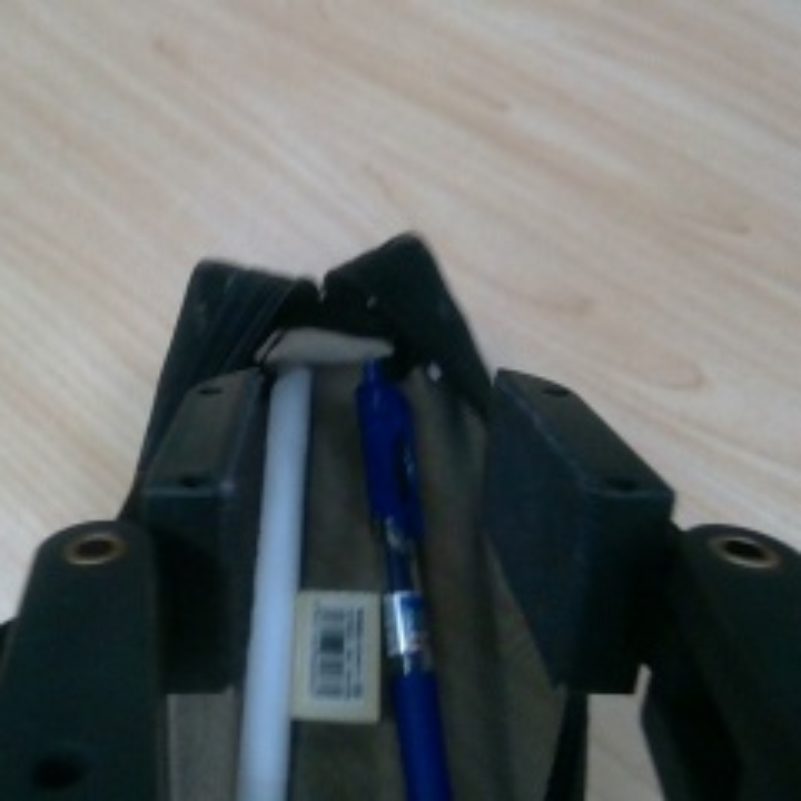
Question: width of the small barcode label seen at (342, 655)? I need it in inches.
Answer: 0.9

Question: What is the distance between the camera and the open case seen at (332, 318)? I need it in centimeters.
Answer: 19.8

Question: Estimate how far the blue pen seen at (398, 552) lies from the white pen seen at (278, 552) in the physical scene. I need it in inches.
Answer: 1.3

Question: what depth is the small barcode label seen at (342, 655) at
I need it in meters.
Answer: 0.190

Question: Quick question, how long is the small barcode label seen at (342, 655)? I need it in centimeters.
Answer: 3.2

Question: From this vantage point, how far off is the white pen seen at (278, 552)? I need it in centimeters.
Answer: 19.9

